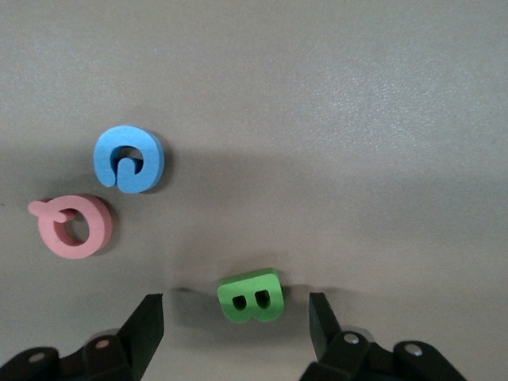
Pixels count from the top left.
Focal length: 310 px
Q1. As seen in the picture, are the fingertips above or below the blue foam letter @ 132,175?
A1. Below

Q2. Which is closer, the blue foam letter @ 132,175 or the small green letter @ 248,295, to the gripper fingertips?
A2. The small green letter

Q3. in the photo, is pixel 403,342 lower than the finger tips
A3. Yes

